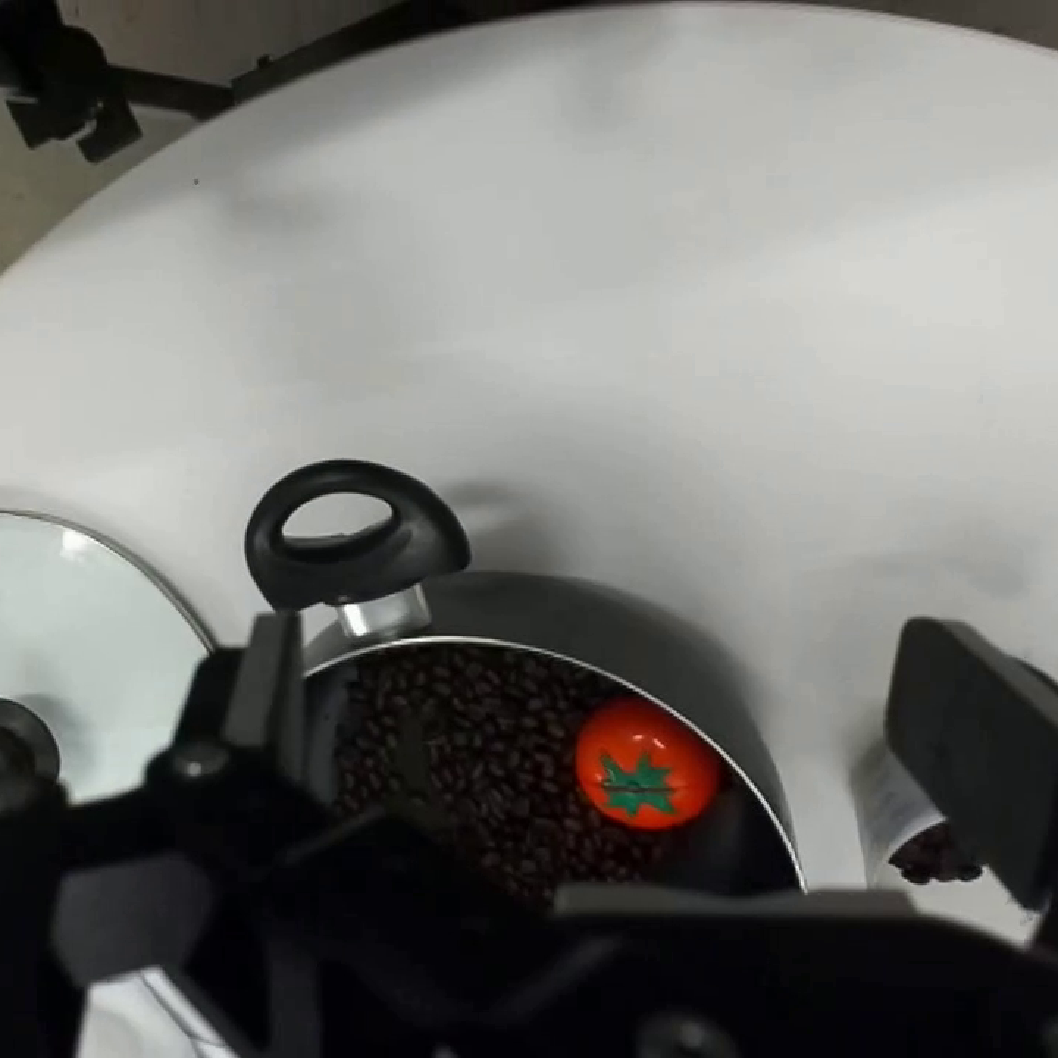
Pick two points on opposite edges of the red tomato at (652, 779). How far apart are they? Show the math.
Physical span ≈ 6.2 cm
Edges: (582, 726), (700, 816)
Span in pixels = √((700 - 582)² + (816 - 726)²) = 148 px
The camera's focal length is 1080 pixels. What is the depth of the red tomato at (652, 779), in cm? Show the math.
Depth = focal length × physical span / span in pixels = 1080 × 6.2 / 148 = 45.2 cm
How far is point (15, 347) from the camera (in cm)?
52.8
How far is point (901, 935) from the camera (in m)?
0.094
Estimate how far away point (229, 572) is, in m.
0.543
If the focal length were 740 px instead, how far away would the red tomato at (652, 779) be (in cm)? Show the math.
Depth = focal length × physical span / span in pixels = 740 × 6.2 / 148 = 31.0 cm
